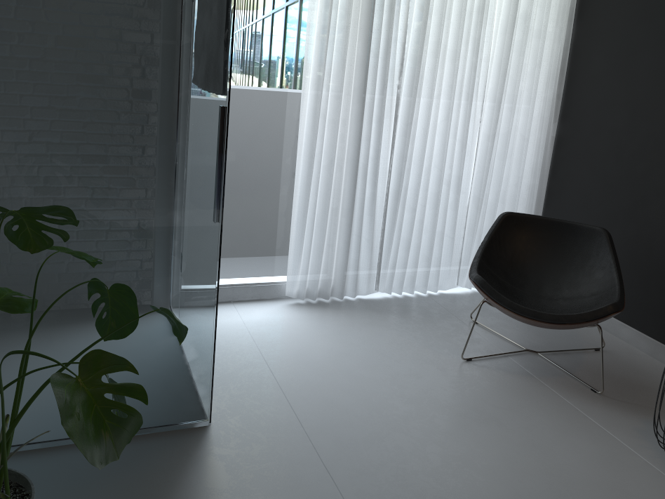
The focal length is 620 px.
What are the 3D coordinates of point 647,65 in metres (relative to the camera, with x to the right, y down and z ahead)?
(1.80, -1.05, 3.47)

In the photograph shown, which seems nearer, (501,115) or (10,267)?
(10,267)

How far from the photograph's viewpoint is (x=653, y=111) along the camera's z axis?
3.45 metres

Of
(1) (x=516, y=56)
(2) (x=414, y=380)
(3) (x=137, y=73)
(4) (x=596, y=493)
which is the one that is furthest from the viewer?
(1) (x=516, y=56)

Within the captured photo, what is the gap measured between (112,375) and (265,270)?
5.17ft

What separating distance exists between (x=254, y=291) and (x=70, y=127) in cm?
193

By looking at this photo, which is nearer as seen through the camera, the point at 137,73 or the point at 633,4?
the point at 137,73

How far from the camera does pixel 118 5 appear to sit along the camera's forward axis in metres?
1.94

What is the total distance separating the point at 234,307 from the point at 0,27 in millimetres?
2140

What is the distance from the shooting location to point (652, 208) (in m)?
3.50

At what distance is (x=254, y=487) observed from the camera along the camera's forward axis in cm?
224

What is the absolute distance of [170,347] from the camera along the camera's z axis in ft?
7.86

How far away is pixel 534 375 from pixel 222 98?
2.13 meters

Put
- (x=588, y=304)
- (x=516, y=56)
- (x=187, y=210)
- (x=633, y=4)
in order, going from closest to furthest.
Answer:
(x=187, y=210), (x=588, y=304), (x=633, y=4), (x=516, y=56)

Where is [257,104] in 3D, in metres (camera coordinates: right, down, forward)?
(-0.43, -0.82, 3.48)

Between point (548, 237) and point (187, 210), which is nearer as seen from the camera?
point (187, 210)

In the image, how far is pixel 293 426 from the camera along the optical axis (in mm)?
2609

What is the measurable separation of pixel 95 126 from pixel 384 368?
1.82m

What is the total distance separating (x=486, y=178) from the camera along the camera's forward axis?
402 cm

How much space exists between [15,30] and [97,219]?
2.16 ft

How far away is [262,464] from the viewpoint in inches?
93.1

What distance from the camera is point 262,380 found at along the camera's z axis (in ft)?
9.61

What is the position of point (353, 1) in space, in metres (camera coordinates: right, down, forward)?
(0.12, -1.40, 3.39)
